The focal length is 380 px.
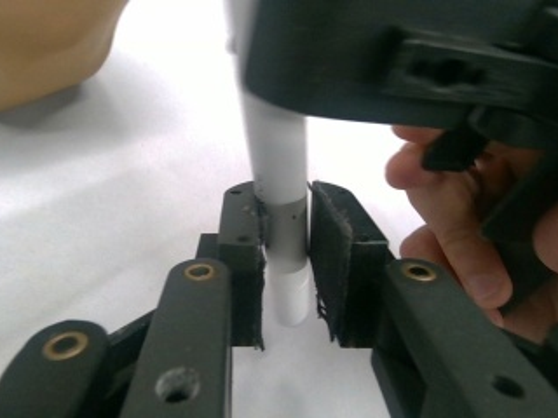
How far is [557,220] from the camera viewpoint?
88mm

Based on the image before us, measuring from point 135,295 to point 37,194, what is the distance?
46 mm

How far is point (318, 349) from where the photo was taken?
0.560 ft

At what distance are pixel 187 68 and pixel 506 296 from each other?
0.179 m

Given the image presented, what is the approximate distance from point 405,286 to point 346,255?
0.044 feet

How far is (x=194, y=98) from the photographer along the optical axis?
196 mm

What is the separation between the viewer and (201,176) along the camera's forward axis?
0.565ft

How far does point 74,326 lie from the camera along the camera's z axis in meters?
0.057

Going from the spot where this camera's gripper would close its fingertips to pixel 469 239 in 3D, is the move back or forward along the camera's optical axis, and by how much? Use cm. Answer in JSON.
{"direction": "forward", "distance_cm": 2.0}

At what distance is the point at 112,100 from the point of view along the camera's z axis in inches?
6.21

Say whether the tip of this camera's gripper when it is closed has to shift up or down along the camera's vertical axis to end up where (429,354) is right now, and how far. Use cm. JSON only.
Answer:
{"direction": "down", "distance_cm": 1.9}

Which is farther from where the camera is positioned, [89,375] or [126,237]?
[126,237]

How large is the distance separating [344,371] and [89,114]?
0.157 meters

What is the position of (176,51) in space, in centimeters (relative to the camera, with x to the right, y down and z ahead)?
(-5.7, -8.7, 20.4)

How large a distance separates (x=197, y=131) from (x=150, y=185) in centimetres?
4.6

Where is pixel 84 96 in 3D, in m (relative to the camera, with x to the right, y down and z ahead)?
(-0.080, -0.046, 0.148)

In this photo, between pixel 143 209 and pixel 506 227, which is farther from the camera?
pixel 143 209

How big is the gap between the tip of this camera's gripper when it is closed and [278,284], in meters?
0.021

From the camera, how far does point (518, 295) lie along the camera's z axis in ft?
0.427

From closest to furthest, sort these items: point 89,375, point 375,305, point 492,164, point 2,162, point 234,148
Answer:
point 89,375 < point 375,305 < point 2,162 < point 492,164 < point 234,148

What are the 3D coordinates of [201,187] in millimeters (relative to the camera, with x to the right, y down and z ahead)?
(-35, -10, 169)

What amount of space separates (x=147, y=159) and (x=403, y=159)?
0.100 meters

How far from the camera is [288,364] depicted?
0.156 meters

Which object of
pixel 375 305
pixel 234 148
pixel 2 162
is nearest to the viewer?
pixel 375 305

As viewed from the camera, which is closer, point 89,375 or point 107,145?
point 89,375

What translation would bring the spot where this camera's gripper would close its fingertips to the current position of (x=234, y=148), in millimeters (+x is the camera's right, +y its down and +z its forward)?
(-24, -34, 86)

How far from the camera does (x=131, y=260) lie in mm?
130
